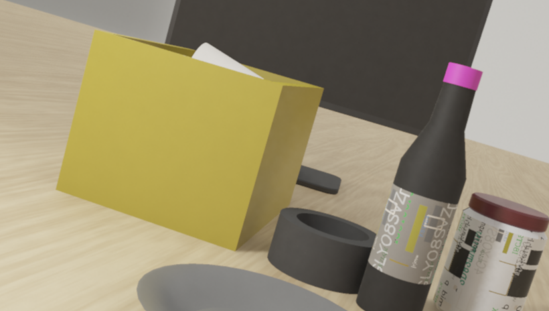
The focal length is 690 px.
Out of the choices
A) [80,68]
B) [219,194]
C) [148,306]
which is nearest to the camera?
[148,306]

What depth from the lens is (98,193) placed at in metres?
0.71

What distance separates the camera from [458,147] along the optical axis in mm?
597

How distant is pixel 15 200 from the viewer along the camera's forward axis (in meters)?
0.64

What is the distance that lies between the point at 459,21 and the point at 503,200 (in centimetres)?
55.7

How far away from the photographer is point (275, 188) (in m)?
0.81

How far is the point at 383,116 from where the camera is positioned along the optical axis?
1.20 m

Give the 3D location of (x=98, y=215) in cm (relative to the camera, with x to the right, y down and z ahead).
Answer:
(-17.1, 5.8, 67.1)

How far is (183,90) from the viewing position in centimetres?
67.9

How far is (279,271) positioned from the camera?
66.0 cm

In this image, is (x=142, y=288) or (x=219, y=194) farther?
(x=219, y=194)

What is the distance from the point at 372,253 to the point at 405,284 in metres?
0.04

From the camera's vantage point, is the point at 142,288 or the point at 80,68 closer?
the point at 142,288

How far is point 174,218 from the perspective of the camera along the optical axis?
692 mm

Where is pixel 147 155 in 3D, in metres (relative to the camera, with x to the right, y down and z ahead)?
(-0.127, 0.000, 0.692)

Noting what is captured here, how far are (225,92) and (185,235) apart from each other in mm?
147

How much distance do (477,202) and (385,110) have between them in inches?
21.73

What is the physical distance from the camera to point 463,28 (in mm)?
1166

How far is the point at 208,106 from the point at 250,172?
7.6 centimetres

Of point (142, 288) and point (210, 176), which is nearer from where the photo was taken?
point (142, 288)

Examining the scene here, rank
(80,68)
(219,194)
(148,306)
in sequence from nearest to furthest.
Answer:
(148,306)
(219,194)
(80,68)

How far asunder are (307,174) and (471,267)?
1.940 ft

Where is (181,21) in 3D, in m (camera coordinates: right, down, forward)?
(-0.166, -0.237, 1.230)
